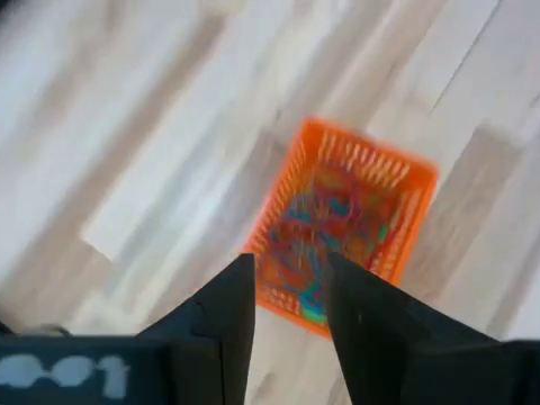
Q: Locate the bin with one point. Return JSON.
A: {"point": [348, 214]}
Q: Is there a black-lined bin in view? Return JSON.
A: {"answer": false}
